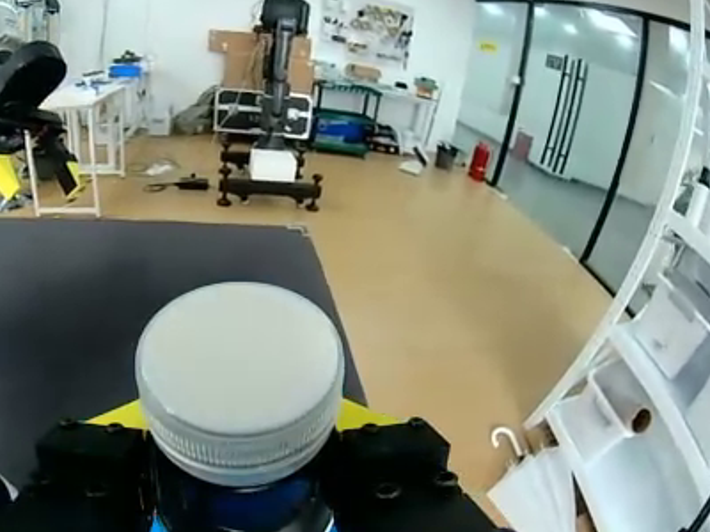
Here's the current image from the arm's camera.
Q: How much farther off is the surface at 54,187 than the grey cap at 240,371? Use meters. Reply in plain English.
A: Looks like 1.92 meters.
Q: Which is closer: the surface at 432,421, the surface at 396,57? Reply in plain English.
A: The surface at 432,421.
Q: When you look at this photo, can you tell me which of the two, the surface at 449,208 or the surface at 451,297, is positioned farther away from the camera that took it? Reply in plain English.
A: The surface at 449,208 is deeper.
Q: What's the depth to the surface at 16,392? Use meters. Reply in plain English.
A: Looks like 0.25 meters.
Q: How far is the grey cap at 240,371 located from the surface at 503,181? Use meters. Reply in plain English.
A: That's roughly 4.47 meters.
